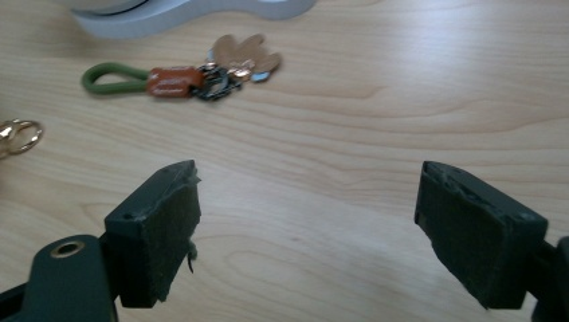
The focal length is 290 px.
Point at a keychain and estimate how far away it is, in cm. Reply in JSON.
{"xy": [181, 77], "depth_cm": 20.2}
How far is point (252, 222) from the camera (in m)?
0.15
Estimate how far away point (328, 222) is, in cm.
14.8
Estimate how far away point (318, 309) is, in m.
0.13
